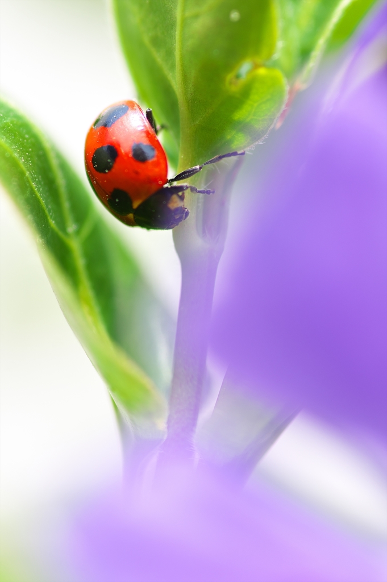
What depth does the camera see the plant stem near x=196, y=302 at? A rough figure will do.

roughly 2 in

